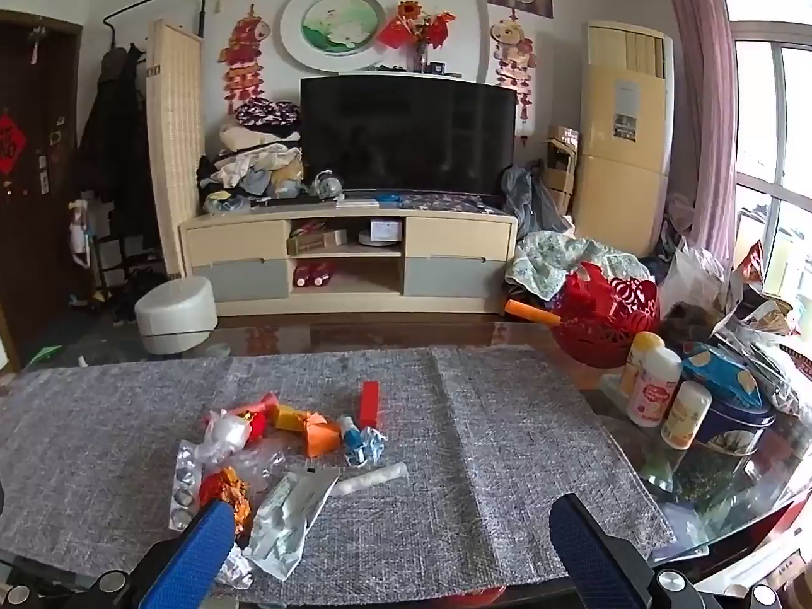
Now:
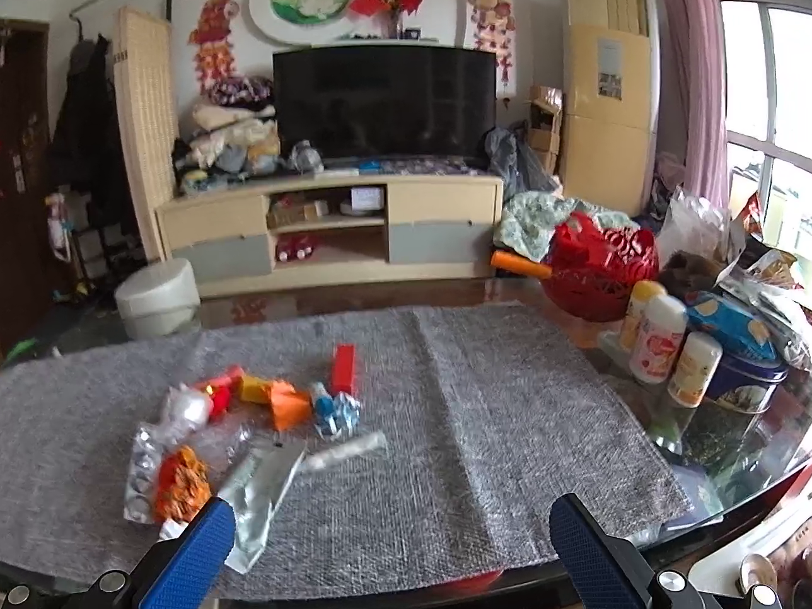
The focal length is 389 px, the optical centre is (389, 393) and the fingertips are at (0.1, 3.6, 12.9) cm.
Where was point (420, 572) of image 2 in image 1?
[435, 585]
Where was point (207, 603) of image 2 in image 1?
[222, 605]
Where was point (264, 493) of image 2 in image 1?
[299, 513]
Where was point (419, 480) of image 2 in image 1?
[436, 506]
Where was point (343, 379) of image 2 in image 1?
[369, 414]
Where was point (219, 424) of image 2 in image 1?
[256, 448]
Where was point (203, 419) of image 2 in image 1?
[242, 443]
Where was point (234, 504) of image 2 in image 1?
[272, 521]
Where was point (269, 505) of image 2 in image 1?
[304, 523]
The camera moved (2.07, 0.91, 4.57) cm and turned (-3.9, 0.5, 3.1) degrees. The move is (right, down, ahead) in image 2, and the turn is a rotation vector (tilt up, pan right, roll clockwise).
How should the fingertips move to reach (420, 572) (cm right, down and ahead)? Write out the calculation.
Same point in image 1: (435, 585)
Lens distortion: too large to triangulate
Depth: about 24.5 cm
Right of the camera: about 2.1 cm
Down from the camera: about 12.3 cm
From the fingertips = (right, down, depth) - fingertips = (2.1, 12.3, 24.5) - (0.1, 3.6, 12.9) = (2.0, 8.7, 11.6) cm
Is that point where the fingertips would close? no
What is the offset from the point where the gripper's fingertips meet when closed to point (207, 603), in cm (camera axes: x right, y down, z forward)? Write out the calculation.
Same point in image 1: (222, 605)
Lens distortion: too large to triangulate
Depth: about 22.1 cm
Right of the camera: about -12.7 cm
Down from the camera: about 14.7 cm
From the fingertips = (right, down, depth) - fingertips = (-12.7, 14.7, 22.1) - (0.1, 3.6, 12.9) = (-12.8, 11.1, 9.2) cm
Is that point where the fingertips would close? no
